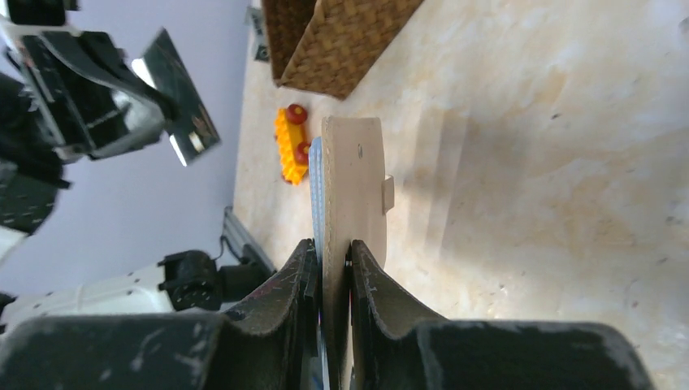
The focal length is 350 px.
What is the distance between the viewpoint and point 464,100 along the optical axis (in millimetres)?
246

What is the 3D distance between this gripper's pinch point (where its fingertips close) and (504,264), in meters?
0.125

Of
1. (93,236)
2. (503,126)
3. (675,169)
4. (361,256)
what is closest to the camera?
(361,256)

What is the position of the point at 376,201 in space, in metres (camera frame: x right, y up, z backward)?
(0.016, -0.002, -0.181)

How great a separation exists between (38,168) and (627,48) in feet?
1.547

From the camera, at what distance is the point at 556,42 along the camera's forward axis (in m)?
0.193

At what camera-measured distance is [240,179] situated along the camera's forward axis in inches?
30.14

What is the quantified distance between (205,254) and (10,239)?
0.241 m

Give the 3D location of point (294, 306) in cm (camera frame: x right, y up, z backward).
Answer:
(-1.1, -2.5, -8.0)

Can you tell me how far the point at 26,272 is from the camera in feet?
2.290

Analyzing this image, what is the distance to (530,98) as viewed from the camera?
0.205m

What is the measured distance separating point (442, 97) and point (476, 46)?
0.135 ft

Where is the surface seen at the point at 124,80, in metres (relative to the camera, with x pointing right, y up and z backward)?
(-0.169, 0.090, -0.267)

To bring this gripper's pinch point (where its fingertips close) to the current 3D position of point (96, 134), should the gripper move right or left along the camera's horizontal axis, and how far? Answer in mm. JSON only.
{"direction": "left", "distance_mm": 197}

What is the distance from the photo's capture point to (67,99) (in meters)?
0.275

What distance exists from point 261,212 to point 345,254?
0.518m

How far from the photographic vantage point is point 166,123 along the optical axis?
26.0 cm

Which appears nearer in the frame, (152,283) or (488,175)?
(488,175)

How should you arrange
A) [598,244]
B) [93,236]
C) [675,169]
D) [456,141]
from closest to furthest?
[675,169] < [598,244] < [456,141] < [93,236]

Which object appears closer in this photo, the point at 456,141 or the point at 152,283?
the point at 456,141

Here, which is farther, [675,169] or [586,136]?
[586,136]

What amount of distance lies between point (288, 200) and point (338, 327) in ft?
1.363

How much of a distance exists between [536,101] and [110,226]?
83.3cm

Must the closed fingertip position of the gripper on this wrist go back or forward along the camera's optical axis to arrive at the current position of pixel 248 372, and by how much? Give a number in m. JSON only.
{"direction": "back", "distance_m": 0.105}

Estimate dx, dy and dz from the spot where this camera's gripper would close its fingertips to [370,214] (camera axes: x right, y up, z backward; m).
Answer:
(0.017, 0.012, -0.022)

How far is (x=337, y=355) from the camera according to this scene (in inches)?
4.57

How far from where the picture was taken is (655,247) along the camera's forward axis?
154 mm
